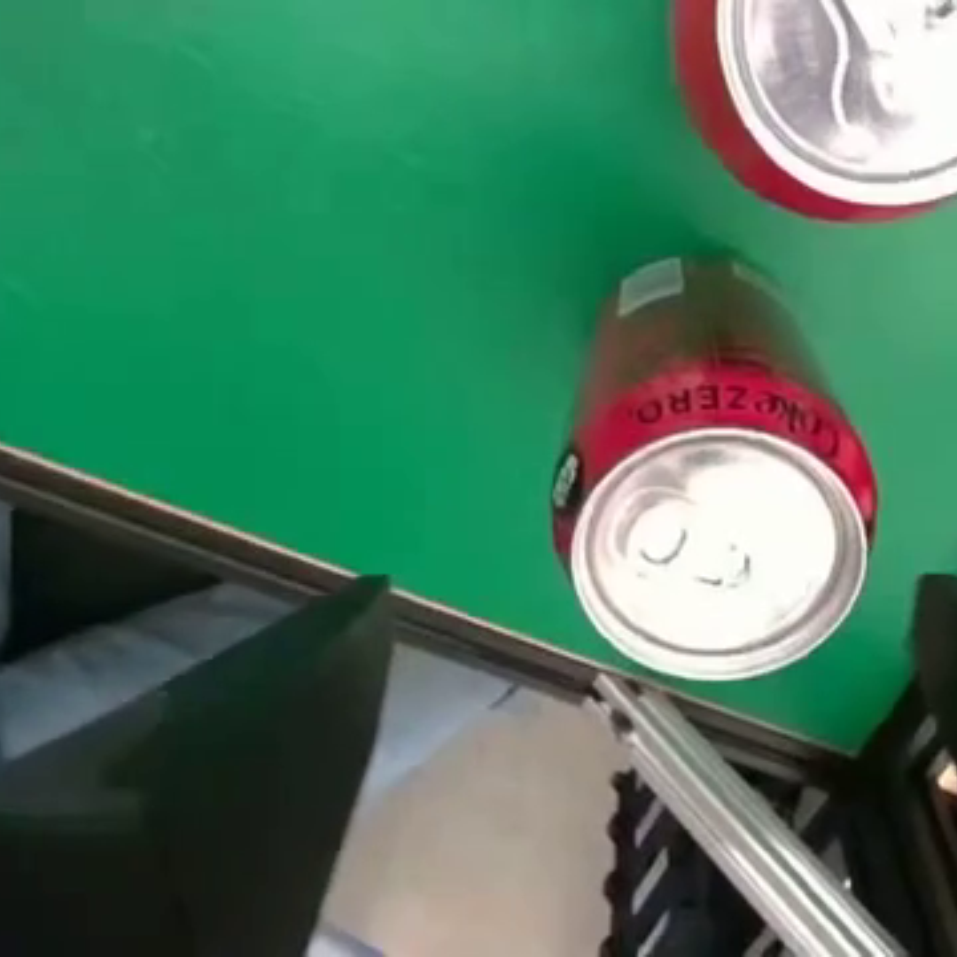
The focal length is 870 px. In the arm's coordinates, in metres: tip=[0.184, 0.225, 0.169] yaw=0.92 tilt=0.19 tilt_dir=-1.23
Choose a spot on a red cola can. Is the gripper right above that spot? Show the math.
Red cola can: at (716, 490)
Going straight down, the gripper lands at: (678, 421)
Offset right in the image ≈ 0.008 m
Offset up in the image ≈ -0.012 m
Image right, in the arm's axes = (cos(yaw), sin(yaw)) = (cos(0.92), sin(0.92)) = (0.606, 0.796)
Image up, in the arm's axes = (-sin(yaw), cos(yaw)) = (-0.796, 0.606)
Move = offset right * image right + offset up * image up = 0.008 * (0.606, 0.796) + (-0.012) * (-0.796, 0.606) = (0.014, -0.001) m
Goal = tip + move = (0.184, 0.225) + (0.014, -0.001) = (0.198, 0.224) m
Distance to move = sqrt(0.014^2 + (-0.001)^2) = 0.014 m
Lined up (within 0.02 m)? 0.014 < 0.02, so yes
